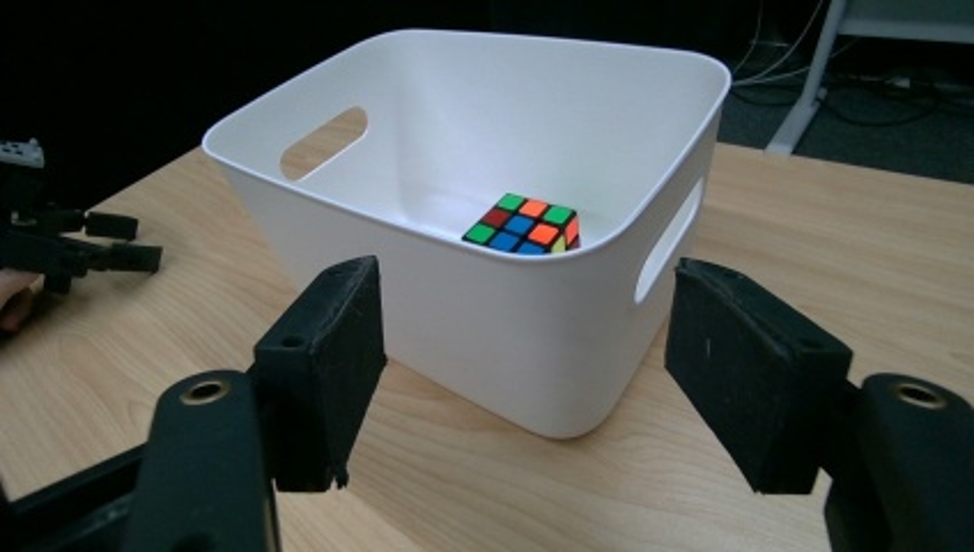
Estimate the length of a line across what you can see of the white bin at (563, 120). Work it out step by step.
True span ≈ 22.1 cm
Edges: (398, 360), (491, 35)
Span in the image = √((491 - 398)² + (360 - 35)²) = 338 px
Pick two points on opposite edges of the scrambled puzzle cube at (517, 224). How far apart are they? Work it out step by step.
True span ≈ 6.3 cm
Edges: (484, 216), (577, 240)
Span in the image = √((577 - 484)² + (240 - 216)²) = 96 px
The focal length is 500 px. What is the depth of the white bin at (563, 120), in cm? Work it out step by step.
Depth = focal length · true span / span in the image = 500 · 22.1 / 338 = 32.7 cm
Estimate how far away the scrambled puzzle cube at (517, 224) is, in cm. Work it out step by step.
Depth = focal length · true span / span in the image = 500 · 6.3 / 96 = 32.8 cm
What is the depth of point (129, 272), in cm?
46.4
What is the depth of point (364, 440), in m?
0.299
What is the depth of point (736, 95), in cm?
177.2
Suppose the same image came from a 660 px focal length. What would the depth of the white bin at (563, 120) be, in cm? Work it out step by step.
Depth = focal length · true span / span in the image = 660 · 22.1 / 338 = 43.2 cm
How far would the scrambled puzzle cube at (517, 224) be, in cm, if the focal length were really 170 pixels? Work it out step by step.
Depth = focal length · true span / span in the image = 170 · 6.3 / 96 = 11.2 cm
